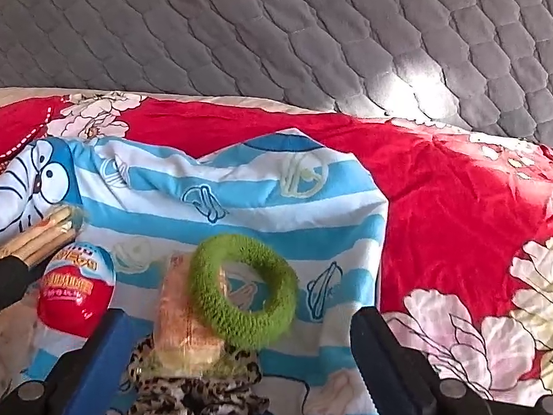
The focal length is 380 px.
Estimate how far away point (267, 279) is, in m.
0.243
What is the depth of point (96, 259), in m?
0.224
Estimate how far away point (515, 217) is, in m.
0.265
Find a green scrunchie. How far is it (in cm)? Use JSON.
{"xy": [242, 329], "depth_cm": 17.9}
